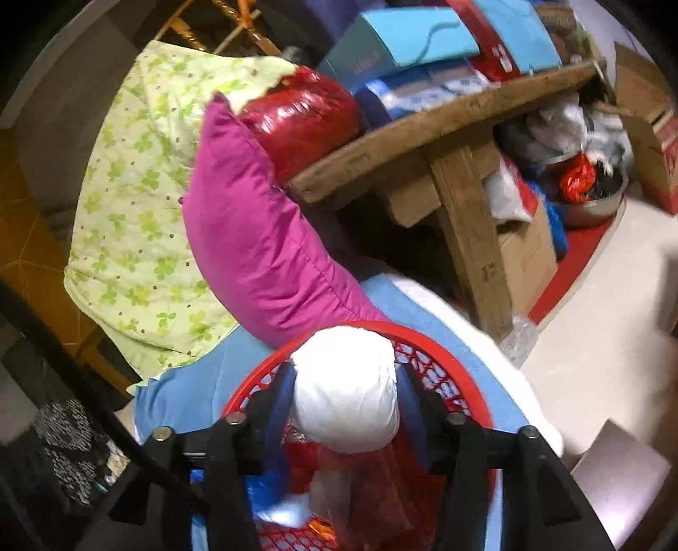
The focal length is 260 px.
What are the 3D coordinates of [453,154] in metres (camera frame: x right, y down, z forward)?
(0.174, -0.229, 0.341)

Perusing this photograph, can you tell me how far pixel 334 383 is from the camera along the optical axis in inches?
4.20

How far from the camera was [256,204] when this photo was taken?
22.5 cm

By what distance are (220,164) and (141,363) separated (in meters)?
1.27

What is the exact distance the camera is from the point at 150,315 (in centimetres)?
88.7

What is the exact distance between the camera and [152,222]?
2.782ft

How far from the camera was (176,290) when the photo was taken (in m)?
0.94

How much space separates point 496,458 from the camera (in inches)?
2.43

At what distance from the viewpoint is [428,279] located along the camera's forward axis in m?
0.59

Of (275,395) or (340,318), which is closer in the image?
(275,395)

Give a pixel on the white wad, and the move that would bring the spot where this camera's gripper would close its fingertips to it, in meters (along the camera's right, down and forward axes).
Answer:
[345, 390], offset (0.000, 0.002, -0.024)

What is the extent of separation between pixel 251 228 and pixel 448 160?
312mm

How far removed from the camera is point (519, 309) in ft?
2.09

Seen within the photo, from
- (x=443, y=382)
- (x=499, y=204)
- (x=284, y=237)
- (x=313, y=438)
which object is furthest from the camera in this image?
(x=499, y=204)

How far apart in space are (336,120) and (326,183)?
0.12 m

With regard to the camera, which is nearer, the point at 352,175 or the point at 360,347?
the point at 360,347

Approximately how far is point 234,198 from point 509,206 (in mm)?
550

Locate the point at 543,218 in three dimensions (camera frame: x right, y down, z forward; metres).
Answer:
(0.587, -0.234, 0.568)
